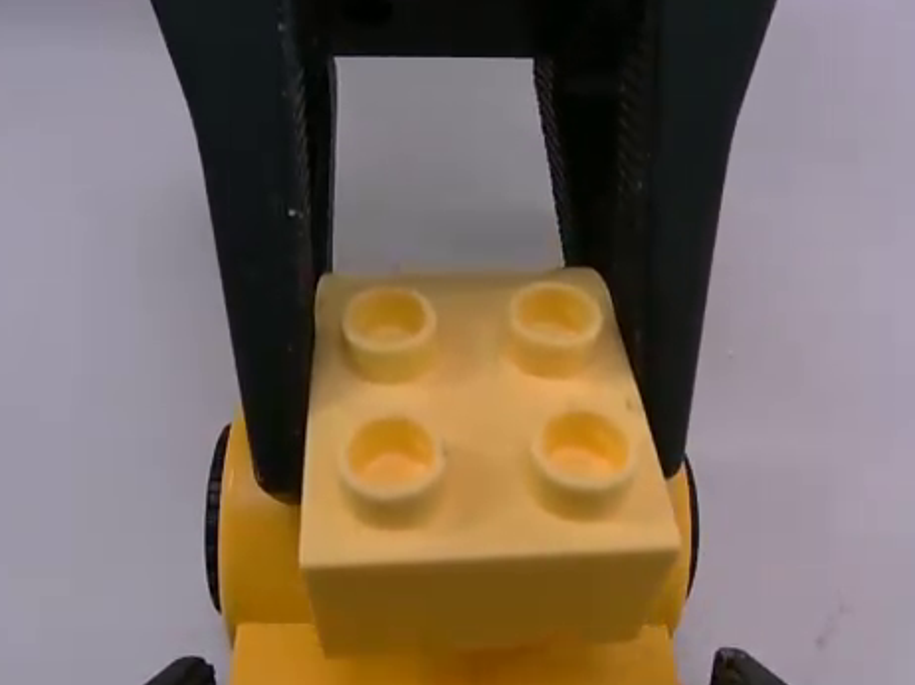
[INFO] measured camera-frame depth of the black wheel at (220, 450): 10cm
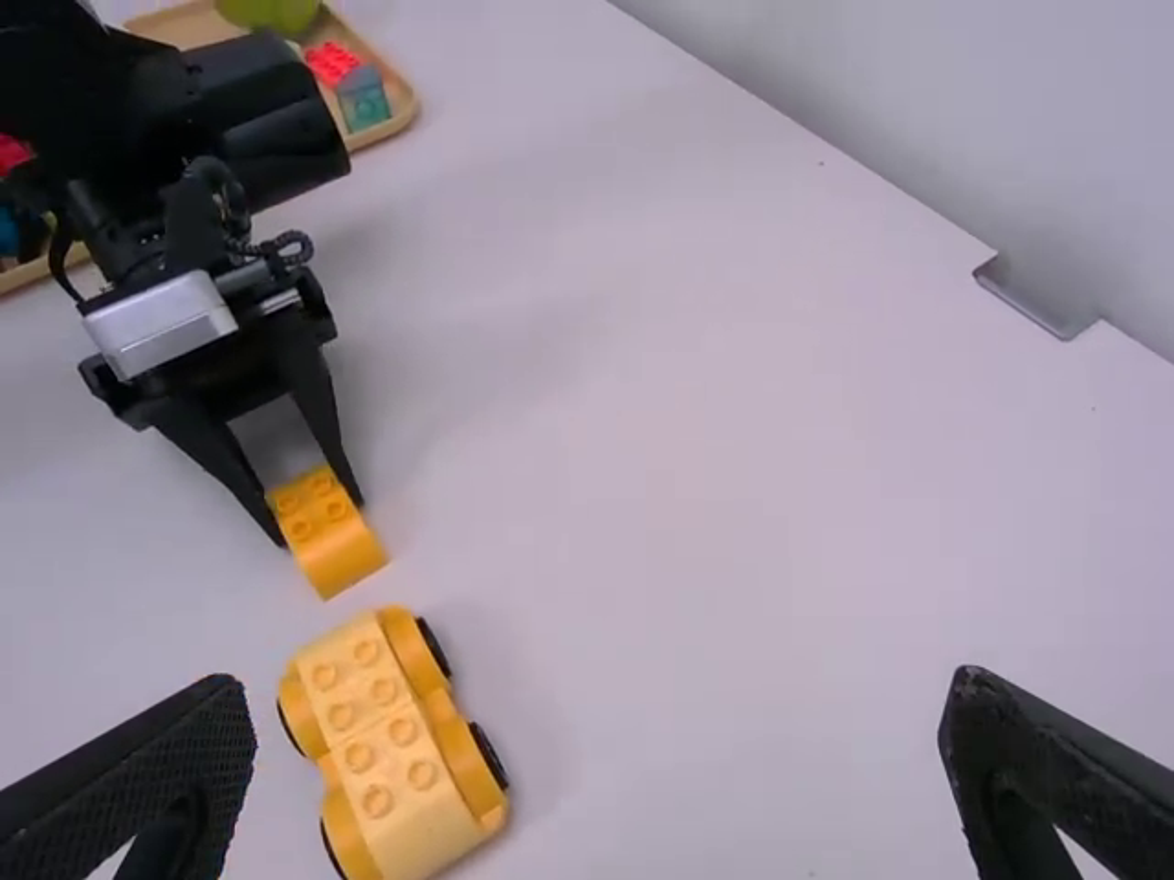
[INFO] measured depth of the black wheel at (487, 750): 26cm
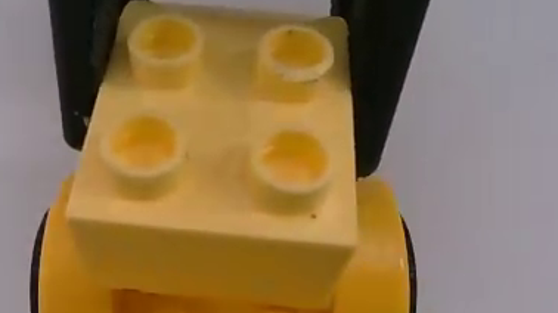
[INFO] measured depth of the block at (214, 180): 7cm
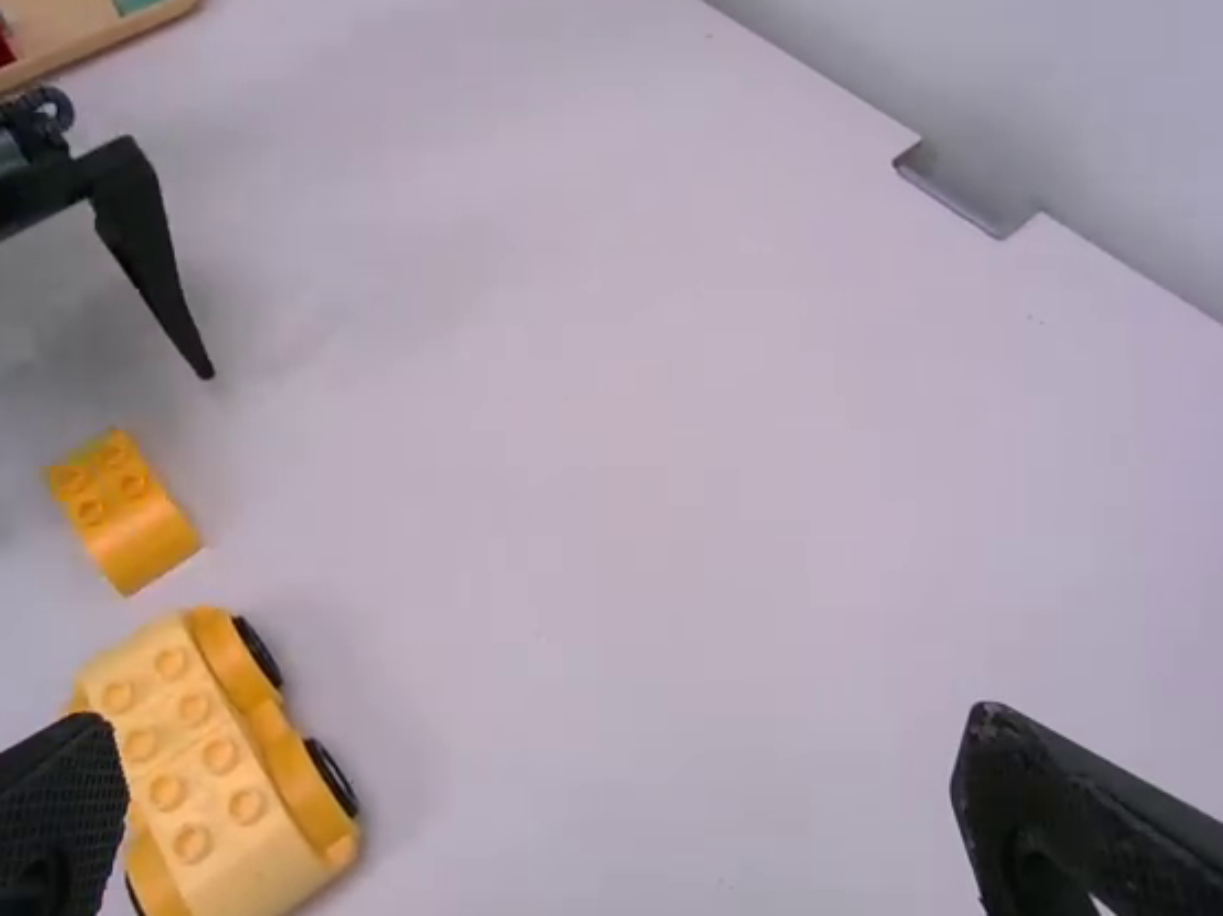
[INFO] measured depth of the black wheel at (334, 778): 26cm
